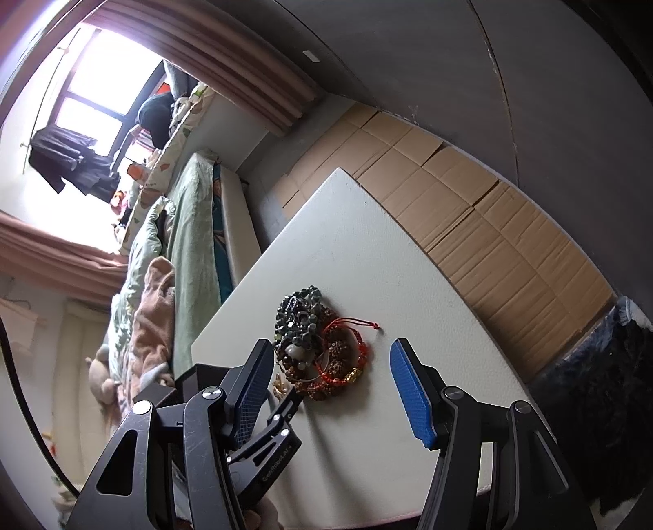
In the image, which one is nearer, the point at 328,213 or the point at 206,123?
the point at 328,213

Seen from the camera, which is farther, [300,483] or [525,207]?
[525,207]

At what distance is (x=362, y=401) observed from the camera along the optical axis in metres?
0.195

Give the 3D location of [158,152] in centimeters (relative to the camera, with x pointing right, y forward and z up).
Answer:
(-148.2, 158.4, 111.1)

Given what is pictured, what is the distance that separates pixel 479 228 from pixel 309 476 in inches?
25.53

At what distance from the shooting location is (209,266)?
0.690m

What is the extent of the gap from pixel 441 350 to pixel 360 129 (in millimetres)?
1114

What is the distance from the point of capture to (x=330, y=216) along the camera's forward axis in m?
0.281

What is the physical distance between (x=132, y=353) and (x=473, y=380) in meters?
0.812

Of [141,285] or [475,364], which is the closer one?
[475,364]

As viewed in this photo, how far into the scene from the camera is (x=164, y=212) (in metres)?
0.886

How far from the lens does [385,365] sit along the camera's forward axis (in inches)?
7.58

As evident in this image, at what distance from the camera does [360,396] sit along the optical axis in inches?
7.78

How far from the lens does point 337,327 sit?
22.0 centimetres

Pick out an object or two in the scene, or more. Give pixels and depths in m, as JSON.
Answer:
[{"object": "brooch", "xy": [280, 383], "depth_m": 0.259}]

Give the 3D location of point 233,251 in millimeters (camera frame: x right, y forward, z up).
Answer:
(-343, 844, 104)

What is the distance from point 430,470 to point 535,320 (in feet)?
1.599

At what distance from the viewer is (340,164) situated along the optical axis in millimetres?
1012
